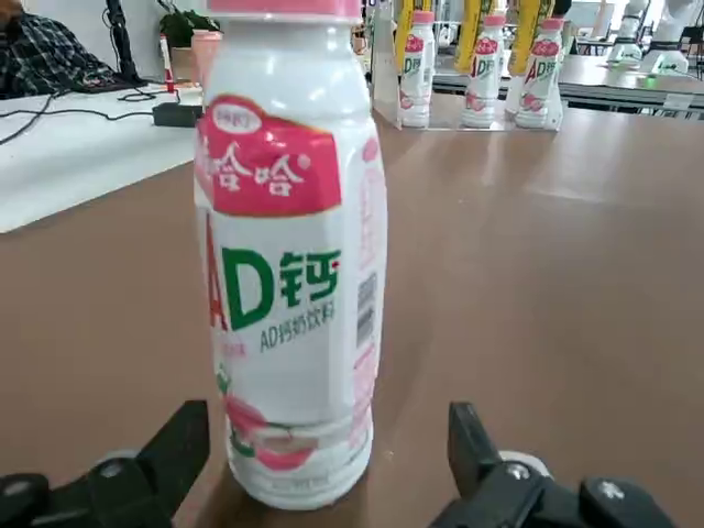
- Measure the straight-line distance from pixel (x=237, y=244) to pixel (x=389, y=397). I need it in m.
- 0.151 meters.
- Measure the straight-line distance from pixel (x=312, y=238) to pixel (x=585, y=443). I need it in m.
- 0.188 meters.
- Measure the straight-line distance from pixel (x=327, y=172) to pixel (x=603, y=288). I need it in m.
- 0.317 meters.
- Along the viewing direction, how far away is pixel (x=327, y=172) (m)?
- 0.111 meters.
- More than 0.6 meters between the camera and pixel (x=603, y=288)?
- No.
- Is distance camera to pixel (x=585, y=443) smaller than 0.5 meters?
- Yes.
- Where along the depth axis is pixel (x=312, y=238), counting from the camera (m)?
- 0.117 meters.
- Need the closer of pixel (x=389, y=397) and pixel (x=237, y=244) to the camera.
- Pixel (x=237, y=244).
